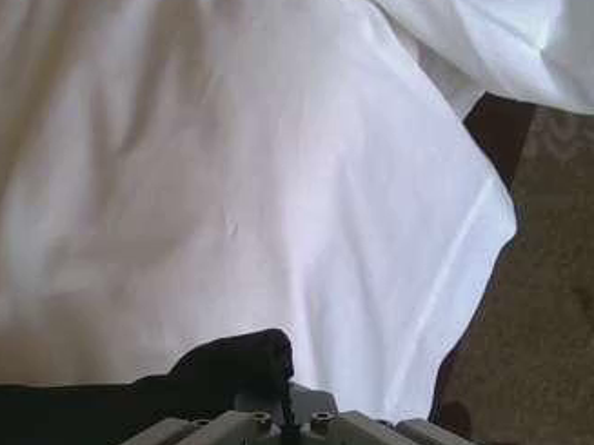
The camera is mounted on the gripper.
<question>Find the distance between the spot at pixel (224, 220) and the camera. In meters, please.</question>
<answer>0.324</answer>
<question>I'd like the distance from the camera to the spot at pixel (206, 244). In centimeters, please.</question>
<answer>31.8</answer>
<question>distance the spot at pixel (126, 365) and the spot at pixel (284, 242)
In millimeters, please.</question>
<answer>88</answer>
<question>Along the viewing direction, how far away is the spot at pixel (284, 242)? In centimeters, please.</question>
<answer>32.2</answer>
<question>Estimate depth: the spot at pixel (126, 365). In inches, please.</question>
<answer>11.7</answer>
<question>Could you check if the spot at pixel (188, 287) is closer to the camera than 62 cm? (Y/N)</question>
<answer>Y.</answer>
